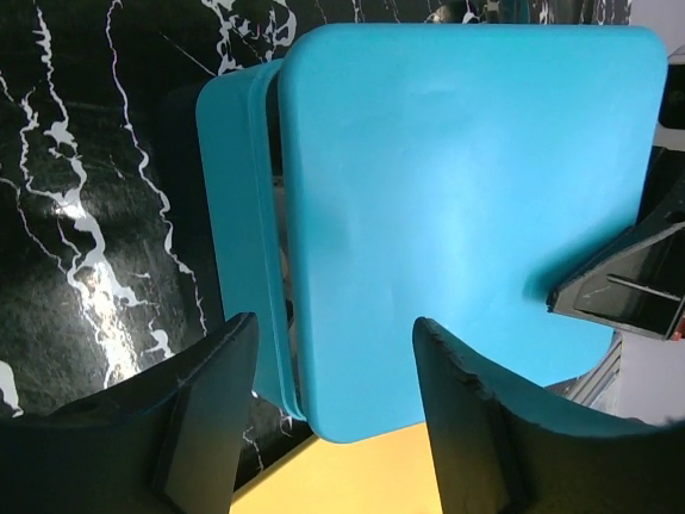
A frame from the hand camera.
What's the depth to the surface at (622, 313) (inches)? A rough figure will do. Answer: ~10 inches.
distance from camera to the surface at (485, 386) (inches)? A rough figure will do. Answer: ~3 inches.
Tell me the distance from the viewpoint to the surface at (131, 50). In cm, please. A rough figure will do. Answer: ~21 centimeters.
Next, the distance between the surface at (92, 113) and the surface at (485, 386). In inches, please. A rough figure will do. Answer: ~8 inches.
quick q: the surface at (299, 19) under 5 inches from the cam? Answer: Nope.
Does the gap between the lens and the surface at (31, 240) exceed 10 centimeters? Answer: Yep.
